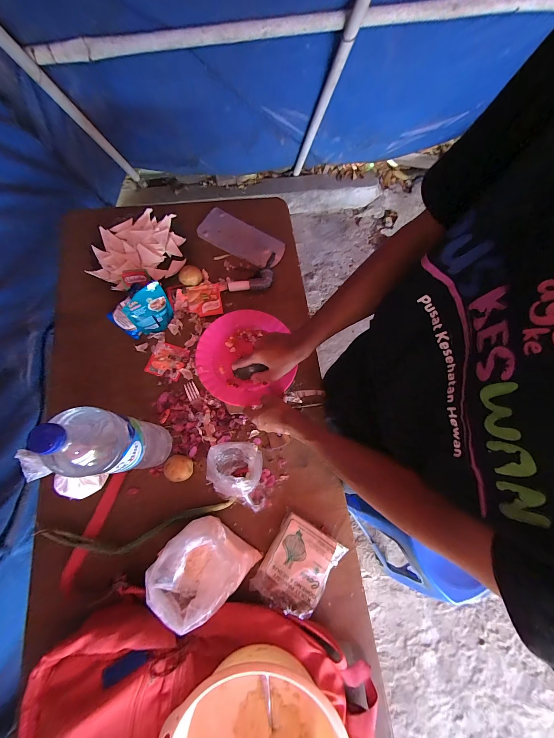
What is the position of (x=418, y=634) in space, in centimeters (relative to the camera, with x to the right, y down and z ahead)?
(58.0, 108.9, 114.0)

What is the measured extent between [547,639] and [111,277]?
0.854 m

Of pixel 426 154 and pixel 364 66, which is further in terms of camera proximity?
pixel 426 154

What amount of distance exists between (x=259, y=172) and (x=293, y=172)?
0.702ft

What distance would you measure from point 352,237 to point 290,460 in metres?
1.633

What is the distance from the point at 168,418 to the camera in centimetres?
60.1

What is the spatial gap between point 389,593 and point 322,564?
3.176 ft

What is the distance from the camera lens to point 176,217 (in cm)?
73.8

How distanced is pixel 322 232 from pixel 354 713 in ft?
6.362

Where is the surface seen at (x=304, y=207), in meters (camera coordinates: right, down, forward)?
(0.171, -1.014, 1.742)

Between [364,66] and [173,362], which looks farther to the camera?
[364,66]

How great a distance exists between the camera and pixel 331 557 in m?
0.520

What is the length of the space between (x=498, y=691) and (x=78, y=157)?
8.866ft

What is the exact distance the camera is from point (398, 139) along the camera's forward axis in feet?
4.973

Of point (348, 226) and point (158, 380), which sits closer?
point (158, 380)

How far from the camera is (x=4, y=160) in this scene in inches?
31.89

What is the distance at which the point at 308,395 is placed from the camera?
0.644 m

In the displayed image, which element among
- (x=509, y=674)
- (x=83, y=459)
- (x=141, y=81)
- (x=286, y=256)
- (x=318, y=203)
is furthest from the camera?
(x=318, y=203)

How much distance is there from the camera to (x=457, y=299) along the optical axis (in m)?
0.233

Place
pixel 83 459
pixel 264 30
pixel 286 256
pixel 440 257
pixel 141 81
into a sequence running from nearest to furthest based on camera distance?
pixel 440 257
pixel 83 459
pixel 286 256
pixel 264 30
pixel 141 81

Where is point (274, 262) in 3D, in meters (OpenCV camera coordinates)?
(-0.006, -0.280, 0.728)

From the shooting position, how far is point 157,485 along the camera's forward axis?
0.579 meters

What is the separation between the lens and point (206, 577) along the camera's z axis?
0.460m
